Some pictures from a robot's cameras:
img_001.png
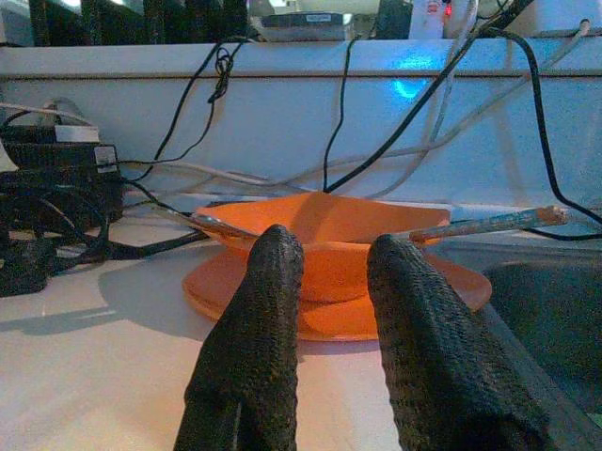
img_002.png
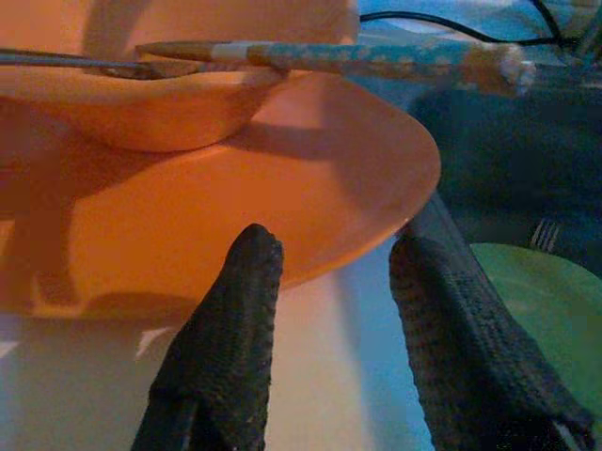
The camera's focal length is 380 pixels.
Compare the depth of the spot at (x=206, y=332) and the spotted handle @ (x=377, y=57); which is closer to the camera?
The spot at (x=206, y=332) is the nearer one.
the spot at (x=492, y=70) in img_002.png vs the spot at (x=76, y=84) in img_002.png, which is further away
The farther one is the spot at (x=76, y=84) in img_002.png.
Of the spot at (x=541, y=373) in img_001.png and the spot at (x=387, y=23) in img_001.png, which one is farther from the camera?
The farther one is the spot at (x=387, y=23) in img_001.png.
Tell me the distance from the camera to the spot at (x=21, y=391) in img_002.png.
Approximately 10.8 cm.
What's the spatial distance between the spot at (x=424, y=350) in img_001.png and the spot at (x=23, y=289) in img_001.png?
Roughly 34.3 cm in a straight line.
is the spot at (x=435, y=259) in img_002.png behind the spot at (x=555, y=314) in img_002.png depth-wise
No.
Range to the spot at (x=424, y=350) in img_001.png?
It's 6.3 cm away.
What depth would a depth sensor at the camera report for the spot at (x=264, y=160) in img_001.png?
Approximately 52.6 cm.
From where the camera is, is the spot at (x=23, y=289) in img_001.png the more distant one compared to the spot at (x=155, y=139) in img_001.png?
No.
